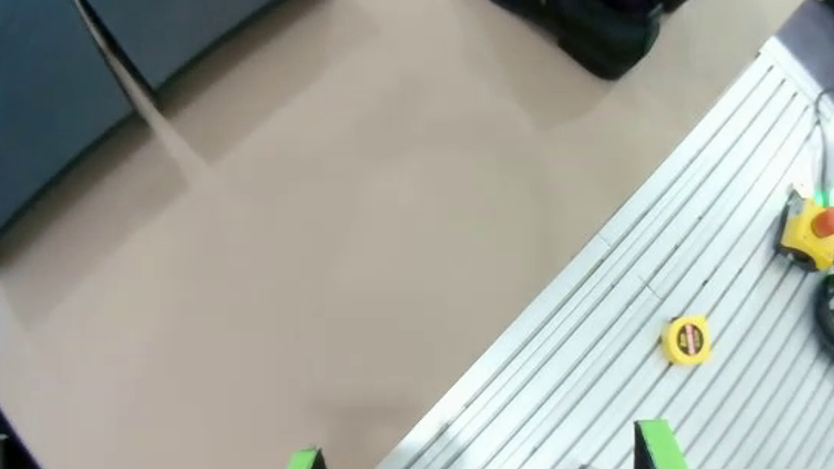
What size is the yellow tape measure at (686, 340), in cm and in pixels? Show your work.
Actual size ≈ 6.0 cm
Opposite edges: (686, 316), (686, 365)
Size in pixels = 365 - 316 = 49 px
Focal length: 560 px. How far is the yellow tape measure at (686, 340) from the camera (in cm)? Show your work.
Distance from the camera = focal length × actual size / size in pixels = 560 × 6.0 / 49 = 68.6 cm
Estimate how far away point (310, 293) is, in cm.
45.8
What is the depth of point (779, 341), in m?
0.698
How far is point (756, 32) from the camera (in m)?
0.615
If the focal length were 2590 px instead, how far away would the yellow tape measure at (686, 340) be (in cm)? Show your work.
Distance from the camera = focal length × actual size / size in pixels = 2590 × 6.0 / 49 = 317.1 cm
